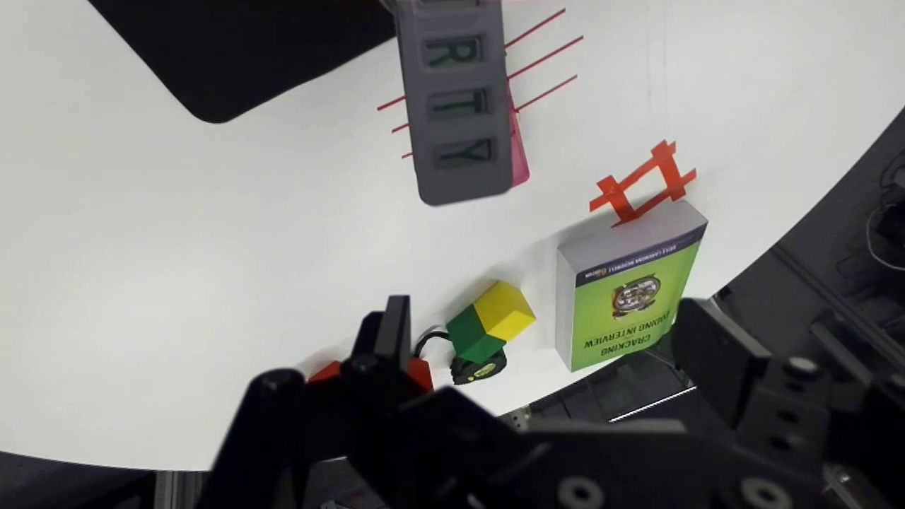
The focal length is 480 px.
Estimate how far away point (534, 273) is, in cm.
61.9
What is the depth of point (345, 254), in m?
0.49
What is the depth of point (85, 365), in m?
0.48
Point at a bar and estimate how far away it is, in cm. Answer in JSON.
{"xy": [459, 127], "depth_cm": 23.6}
